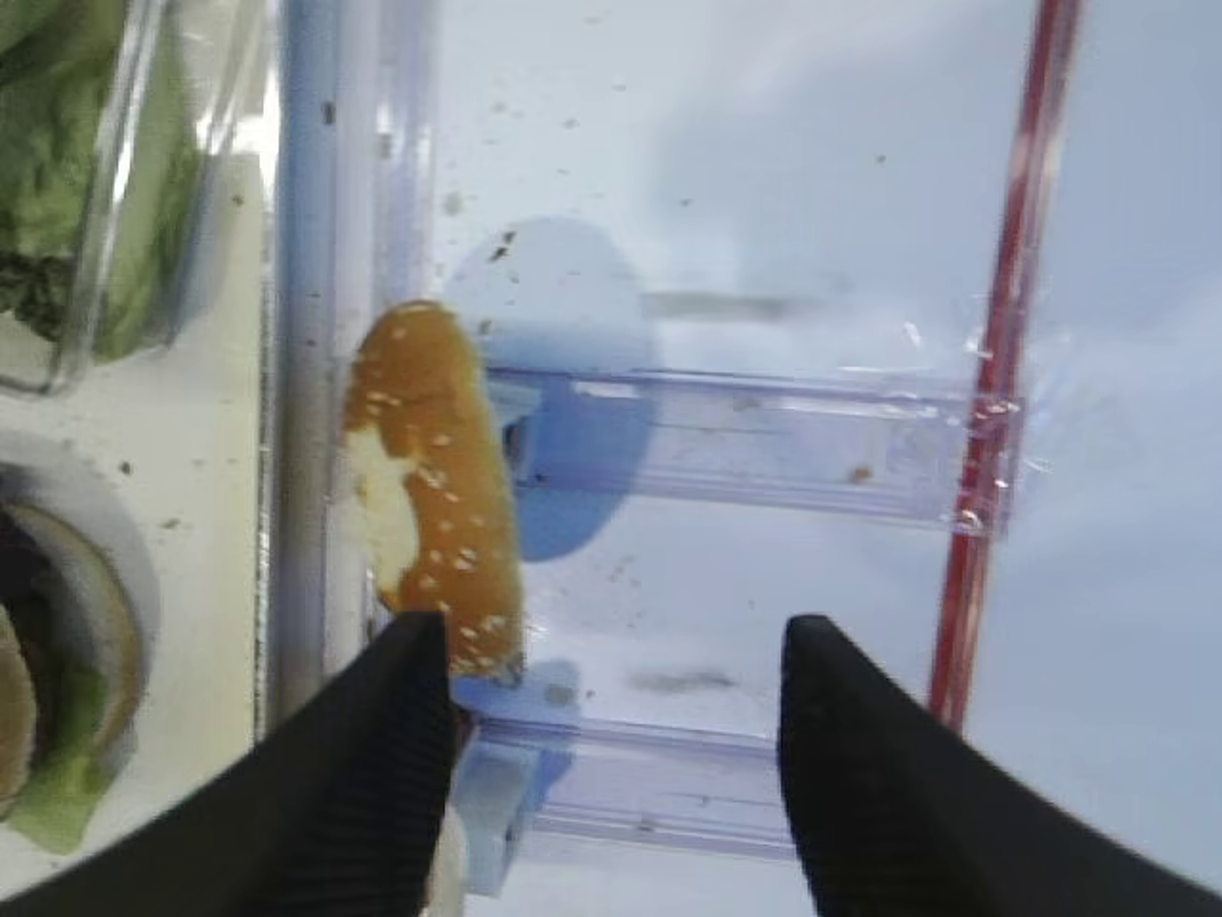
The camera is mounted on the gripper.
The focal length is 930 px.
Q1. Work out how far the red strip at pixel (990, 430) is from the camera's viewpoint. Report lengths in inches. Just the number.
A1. 9.9

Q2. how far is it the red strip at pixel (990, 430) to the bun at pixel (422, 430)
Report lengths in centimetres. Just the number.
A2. 15.3

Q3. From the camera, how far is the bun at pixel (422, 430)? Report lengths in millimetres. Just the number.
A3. 191

